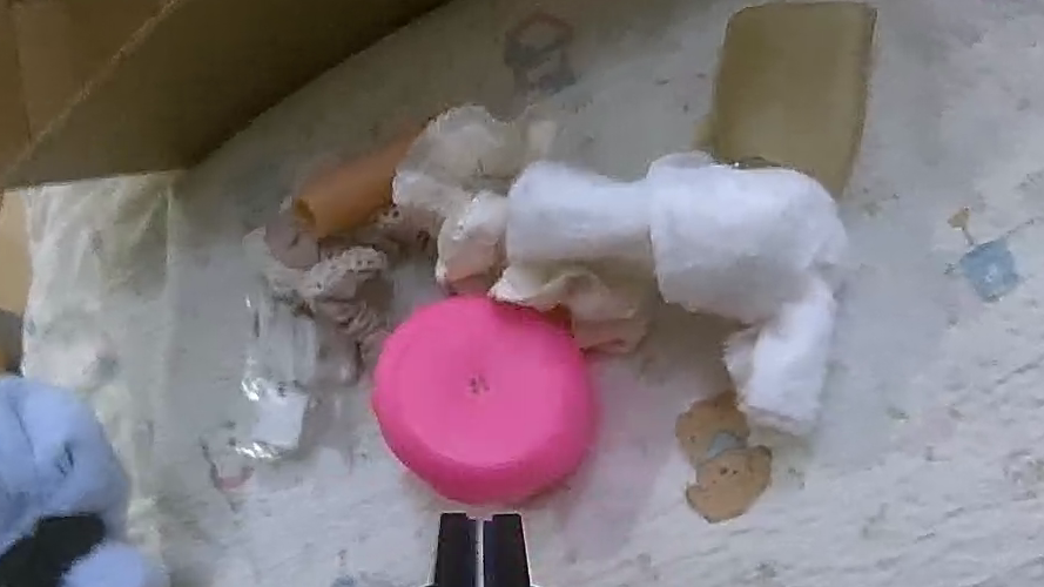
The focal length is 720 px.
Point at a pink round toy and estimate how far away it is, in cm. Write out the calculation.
Position in the image: (482, 390)
Edge pixels: (432, 305), (536, 493)
Apparent size = sqrt((536 - 432)^2 + (493 - 305)^2) = 215 px
Real size ≈ 4.5 cm
Distance from the camera = focal length * real size / apparent size = 720 * 4.5 / 215 = 15.1 cm
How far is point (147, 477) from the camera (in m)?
0.267
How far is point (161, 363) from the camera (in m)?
0.257
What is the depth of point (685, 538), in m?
0.132
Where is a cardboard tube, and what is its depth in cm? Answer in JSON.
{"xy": [331, 204], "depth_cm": 17.5}
